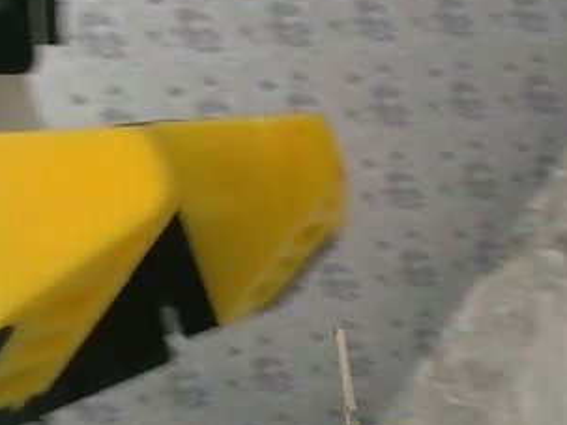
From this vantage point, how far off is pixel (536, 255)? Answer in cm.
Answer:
64.4 centimetres
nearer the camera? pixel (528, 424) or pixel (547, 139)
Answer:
Pixel (528, 424)
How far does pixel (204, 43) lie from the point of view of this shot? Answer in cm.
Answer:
68.7 centimetres
